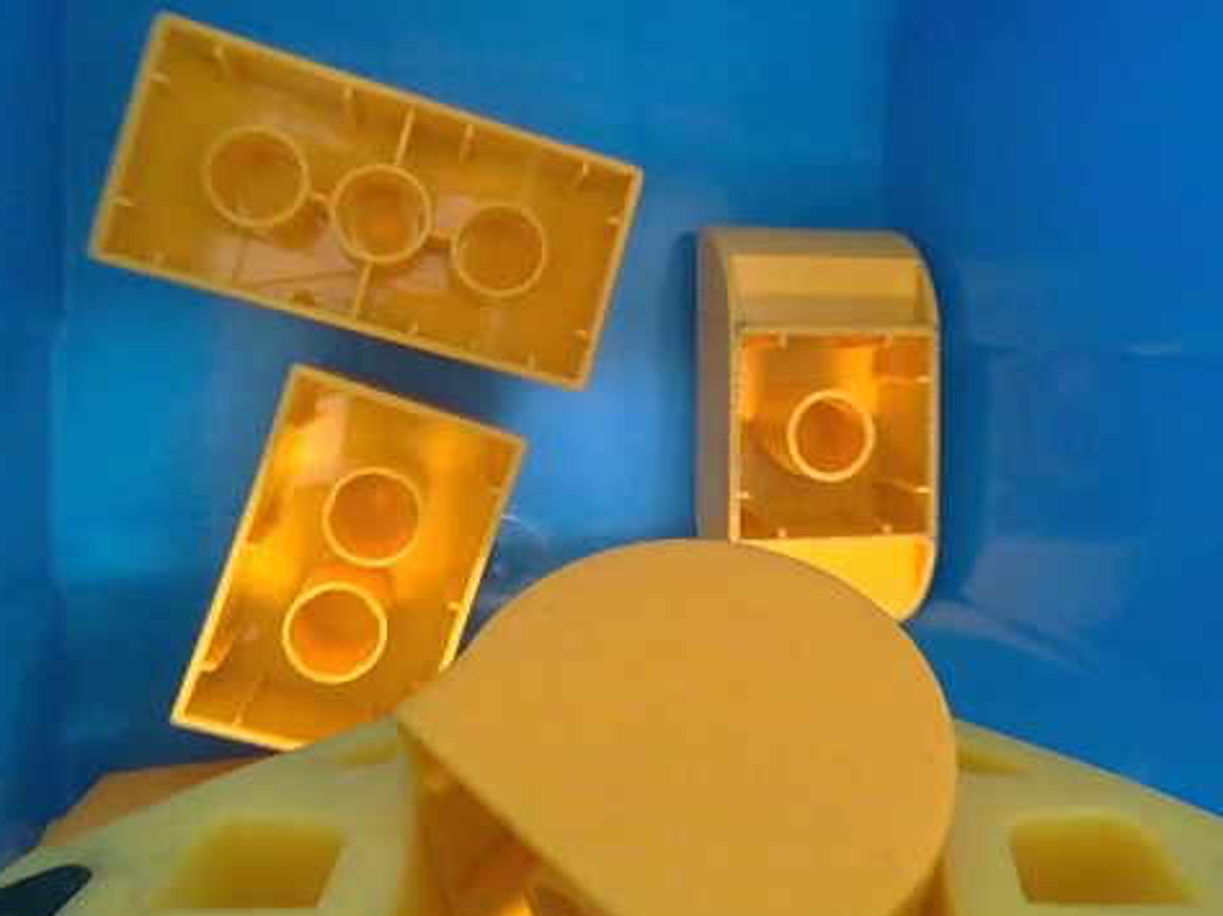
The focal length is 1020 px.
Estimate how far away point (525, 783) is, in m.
0.067
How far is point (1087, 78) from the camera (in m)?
0.124
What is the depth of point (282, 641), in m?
0.132
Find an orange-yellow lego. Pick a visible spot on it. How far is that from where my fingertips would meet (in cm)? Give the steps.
Where the fingertips would meet: pixel (672, 774), depth ~ 9.3 cm
Orange-yellow lego: pixel (287, 184), depth ~ 13.1 cm
Ahead = object depth - fingertip depth = 13.1 - 9.3 = 3.8 cm
Right of the fingertips ~ -4.9 cm
Down from the fingertips ~ -6.2 cm
Distance = sqrt(ahead**2 + right**2 + down**2) = sqrt(3.8**2 + (-4.9)**2 + (-6.2)**2) = 8.8 cm
